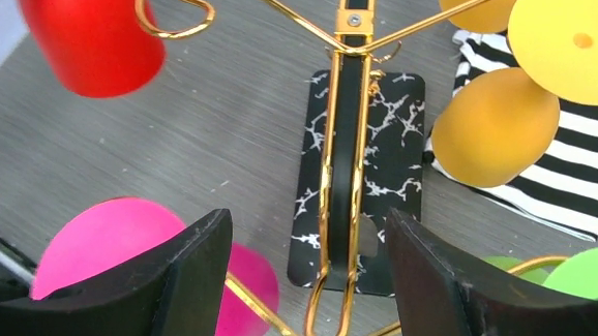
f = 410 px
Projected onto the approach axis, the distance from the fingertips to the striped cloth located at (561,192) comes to 18.4cm.
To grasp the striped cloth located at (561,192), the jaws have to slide right.
